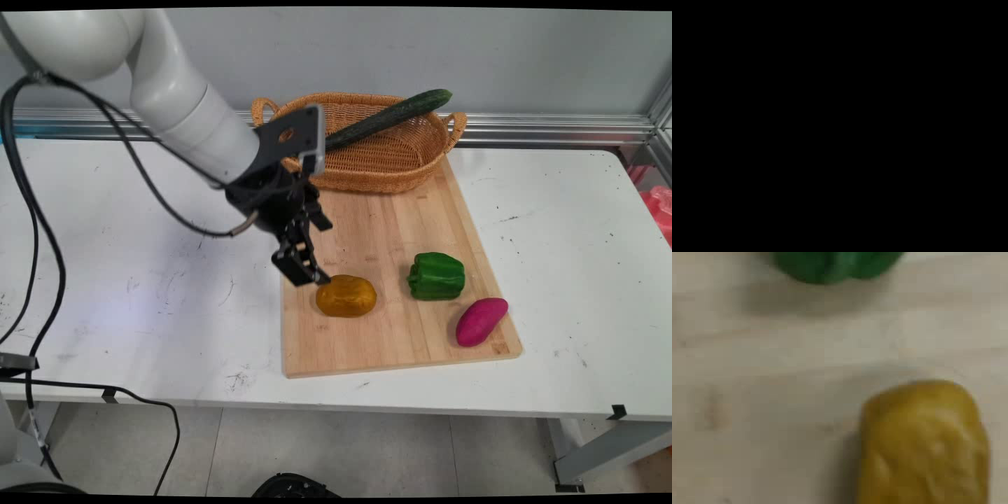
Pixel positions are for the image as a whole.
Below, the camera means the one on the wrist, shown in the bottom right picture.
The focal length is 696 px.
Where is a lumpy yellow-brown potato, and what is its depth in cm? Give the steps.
Location: (924, 490)
Endpoints: (855, 498), (989, 495)
Apparent span = √((989 - 855)² + (498 - 495)²) = 134 px
Physical span ≈ 5.2 cm
Distance = focal length · physical span / apparent span = 696 · 5.2 / 134 = 27.0 cm
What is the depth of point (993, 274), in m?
0.338
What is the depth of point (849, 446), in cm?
32.3
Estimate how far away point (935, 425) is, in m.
0.273
